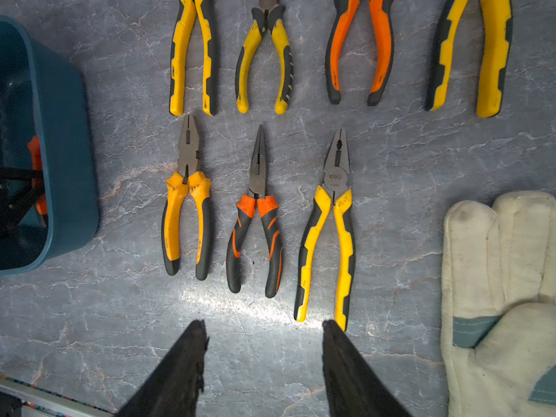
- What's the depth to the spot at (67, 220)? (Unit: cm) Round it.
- Close to 23 cm.
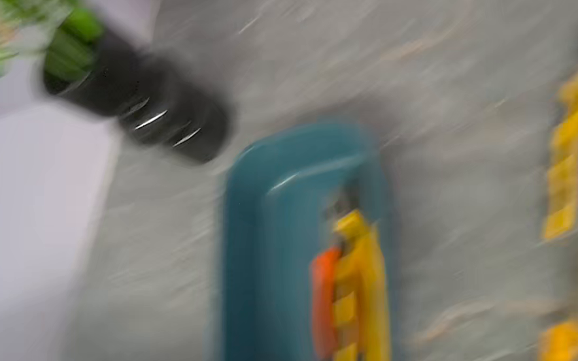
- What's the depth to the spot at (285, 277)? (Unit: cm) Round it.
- Close to 45 cm.
